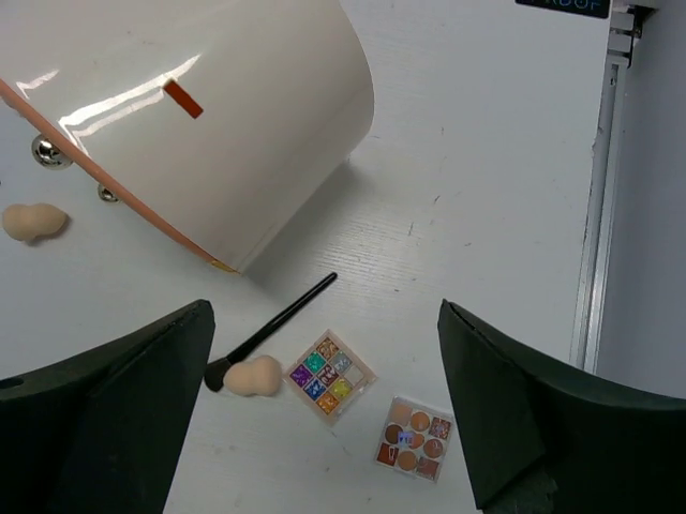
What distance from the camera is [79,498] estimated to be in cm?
7.7

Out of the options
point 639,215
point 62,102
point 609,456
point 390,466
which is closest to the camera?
point 609,456

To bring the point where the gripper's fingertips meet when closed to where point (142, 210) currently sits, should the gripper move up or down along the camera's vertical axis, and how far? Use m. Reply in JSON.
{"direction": "up", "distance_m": 0.046}

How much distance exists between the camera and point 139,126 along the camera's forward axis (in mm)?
219

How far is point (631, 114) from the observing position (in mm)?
498

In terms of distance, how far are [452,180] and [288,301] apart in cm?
22.4

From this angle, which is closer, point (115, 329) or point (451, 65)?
point (115, 329)

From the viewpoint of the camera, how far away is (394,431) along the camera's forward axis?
428mm

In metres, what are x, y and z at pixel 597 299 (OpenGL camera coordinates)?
(0.281, -0.040, -0.459)

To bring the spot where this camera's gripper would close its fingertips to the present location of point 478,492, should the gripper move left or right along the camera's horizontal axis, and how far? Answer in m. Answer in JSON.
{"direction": "right", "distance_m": 0.041}

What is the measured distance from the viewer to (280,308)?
450mm

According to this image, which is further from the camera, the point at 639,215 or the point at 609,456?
the point at 639,215

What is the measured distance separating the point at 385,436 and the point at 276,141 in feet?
1.038

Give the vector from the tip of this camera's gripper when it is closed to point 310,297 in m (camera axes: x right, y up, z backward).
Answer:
(-0.029, -0.019, -0.297)

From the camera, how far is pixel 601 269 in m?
0.467

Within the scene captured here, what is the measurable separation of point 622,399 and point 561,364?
0.023 metres

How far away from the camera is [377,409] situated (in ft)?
1.422

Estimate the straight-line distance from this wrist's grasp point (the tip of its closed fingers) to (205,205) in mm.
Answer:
130

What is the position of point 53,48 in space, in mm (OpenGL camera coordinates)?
(-152, 112, -217)

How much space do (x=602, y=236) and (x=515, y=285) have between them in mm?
125

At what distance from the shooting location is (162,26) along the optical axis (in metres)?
0.221

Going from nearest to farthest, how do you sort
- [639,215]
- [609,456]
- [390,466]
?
1. [609,456]
2. [390,466]
3. [639,215]

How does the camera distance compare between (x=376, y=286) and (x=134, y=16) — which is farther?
(x=376, y=286)

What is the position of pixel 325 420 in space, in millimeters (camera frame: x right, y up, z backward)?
(-19, -162, -432)

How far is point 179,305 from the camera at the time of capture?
451 millimetres

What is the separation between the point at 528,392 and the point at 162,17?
0.815ft

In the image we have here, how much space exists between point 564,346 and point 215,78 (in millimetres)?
417
